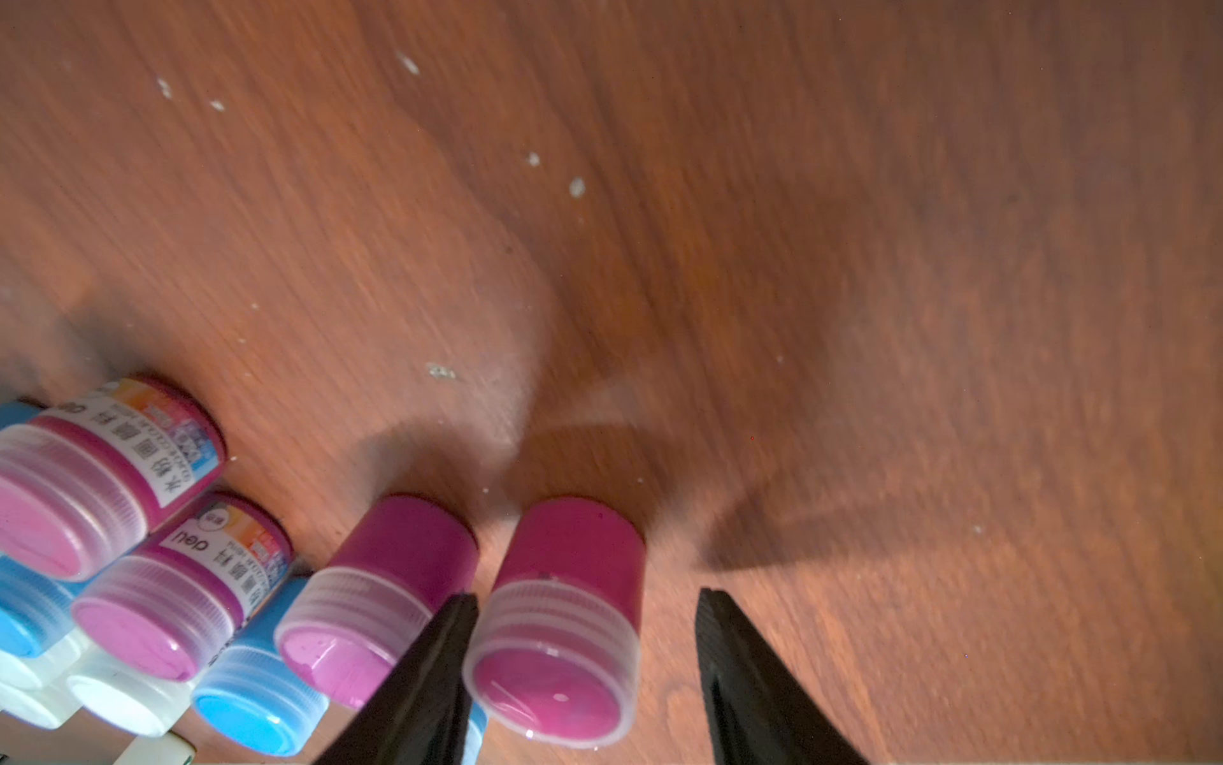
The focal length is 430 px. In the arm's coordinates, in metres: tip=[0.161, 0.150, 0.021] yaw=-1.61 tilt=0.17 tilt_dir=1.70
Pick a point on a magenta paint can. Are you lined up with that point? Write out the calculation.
Magenta paint can: at (569, 562)
Going straight down, the gripper lands at: (597, 622)
Error right in the picture ≈ -0.005 m
Error up in the picture ≈ 0.022 m
Picture right, in the arm's axes = (cos(yaw), sin(yaw)) = (cos(-1.61), sin(-1.61)) = (-0.039, -0.999)
Picture up, in the arm's axes = (-sin(yaw), cos(yaw)) = (0.999, -0.039)
Move = error right * picture right + error up * picture up = -0.005 * (-0.039, -0.999) + 0.022 * (0.999, -0.039) = (0.022, 0.004) m
Goal = tip + move = (0.161, 0.150) + (0.022, 0.004) = (0.183, 0.154) m
Length of the move = sqrt(0.022^2 + 0.004^2) = 0.022 m
Lined up (within 0.02 m)? 0.022 >= 0.02, so no
